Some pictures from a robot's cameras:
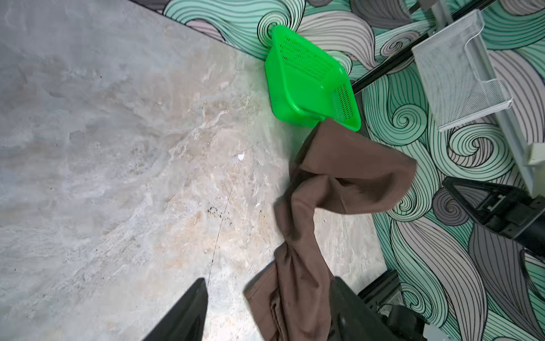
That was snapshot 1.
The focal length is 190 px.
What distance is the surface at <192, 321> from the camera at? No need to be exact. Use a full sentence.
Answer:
From the viewpoint of this photo, the surface at <192, 321> is 74 millimeters away.
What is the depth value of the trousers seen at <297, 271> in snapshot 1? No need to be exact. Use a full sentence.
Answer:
Seen from the camera, the trousers seen at <297, 271> in snapshot 1 lies at a depth of 412 millimeters.
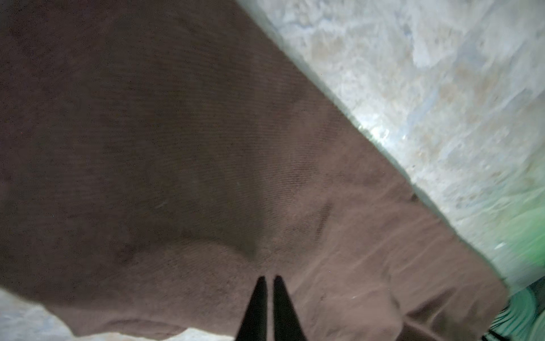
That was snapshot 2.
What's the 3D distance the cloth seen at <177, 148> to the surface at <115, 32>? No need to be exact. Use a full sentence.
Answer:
The Euclidean distance from the cloth seen at <177, 148> to the surface at <115, 32> measures 37 millimeters.
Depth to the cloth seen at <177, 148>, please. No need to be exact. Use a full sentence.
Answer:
In this image, the depth of the cloth seen at <177, 148> is roughly 77 millimeters.
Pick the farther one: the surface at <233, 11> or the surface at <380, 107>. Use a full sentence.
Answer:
Seen from the camera, of the surface at <233, 11> and the surface at <380, 107> the further one is the surface at <380, 107>.
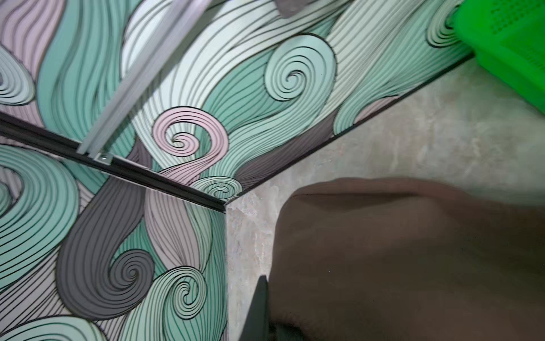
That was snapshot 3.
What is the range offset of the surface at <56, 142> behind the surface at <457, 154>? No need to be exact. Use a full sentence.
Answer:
How much farther the surface at <56, 142> is than the surface at <457, 154> from the camera: 70 millimeters.
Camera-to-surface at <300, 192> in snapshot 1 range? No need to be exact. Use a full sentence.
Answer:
Measured from the camera, the surface at <300, 192> in snapshot 1 is 455 millimeters away.
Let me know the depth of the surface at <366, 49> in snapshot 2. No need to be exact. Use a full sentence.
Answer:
Looking through the camera, the surface at <366, 49> in snapshot 2 is about 82 millimeters away.
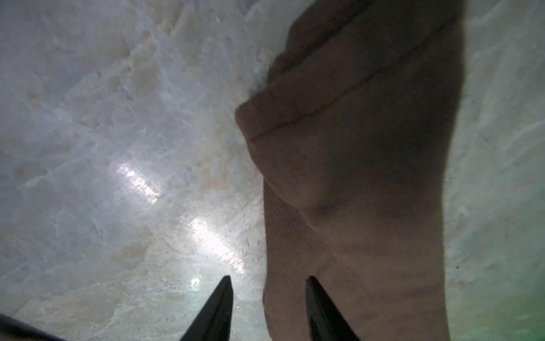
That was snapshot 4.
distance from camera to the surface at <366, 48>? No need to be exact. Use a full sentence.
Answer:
Measured from the camera, the surface at <366, 48> is 86 millimeters away.
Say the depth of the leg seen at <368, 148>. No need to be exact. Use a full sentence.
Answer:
The leg seen at <368, 148> lies at roughly 105 millimeters from the camera.
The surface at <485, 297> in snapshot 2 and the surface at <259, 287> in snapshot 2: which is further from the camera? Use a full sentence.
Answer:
As for the surface at <485, 297> in snapshot 2 and the surface at <259, 287> in snapshot 2, the farther away is the surface at <485, 297> in snapshot 2.
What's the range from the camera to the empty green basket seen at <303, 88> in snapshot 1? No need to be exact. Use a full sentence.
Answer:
Along the camera's viewing axis, the empty green basket seen at <303, 88> in snapshot 1 is 692 millimeters out.
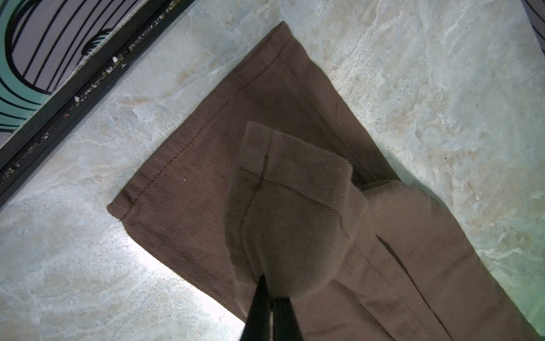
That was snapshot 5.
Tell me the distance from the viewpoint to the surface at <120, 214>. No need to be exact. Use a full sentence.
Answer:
From the lens, the surface at <120, 214> is about 153 millimeters away.
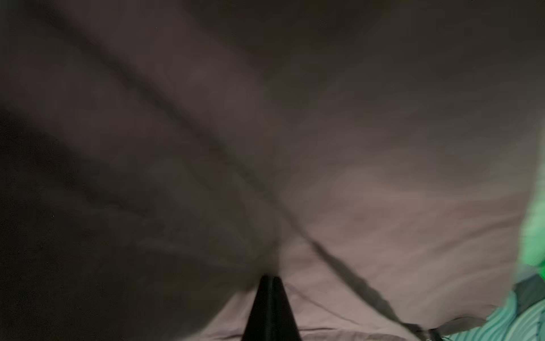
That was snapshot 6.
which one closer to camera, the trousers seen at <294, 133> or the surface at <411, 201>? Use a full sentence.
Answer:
When the trousers seen at <294, 133> and the surface at <411, 201> are compared by distance to the camera, the closer is the trousers seen at <294, 133>.
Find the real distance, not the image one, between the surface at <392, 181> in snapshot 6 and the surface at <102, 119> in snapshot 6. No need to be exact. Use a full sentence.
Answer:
The real-world distance between the surface at <392, 181> in snapshot 6 and the surface at <102, 119> in snapshot 6 is approximately 97 millimeters.
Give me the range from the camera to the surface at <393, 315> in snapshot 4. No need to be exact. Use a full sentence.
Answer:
The z-distance from the camera to the surface at <393, 315> in snapshot 4 is 184 millimeters.
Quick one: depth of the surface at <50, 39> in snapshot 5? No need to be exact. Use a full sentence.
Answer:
From where the picture was taken, the surface at <50, 39> in snapshot 5 is about 152 millimeters away.
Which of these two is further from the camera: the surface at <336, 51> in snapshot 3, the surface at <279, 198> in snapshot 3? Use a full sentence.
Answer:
Depth comparison of the surface at <336, 51> in snapshot 3 and the surface at <279, 198> in snapshot 3: the farther is the surface at <279, 198> in snapshot 3.
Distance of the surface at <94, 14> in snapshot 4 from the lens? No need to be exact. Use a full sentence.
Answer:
Seen from the camera, the surface at <94, 14> in snapshot 4 lies at a depth of 70 millimeters.
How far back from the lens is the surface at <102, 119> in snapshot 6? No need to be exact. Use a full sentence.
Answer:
The surface at <102, 119> in snapshot 6 lies at roughly 44 millimeters from the camera.
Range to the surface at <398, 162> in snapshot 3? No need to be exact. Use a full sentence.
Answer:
The picture puts the surface at <398, 162> in snapshot 3 at a depth of 381 millimeters.
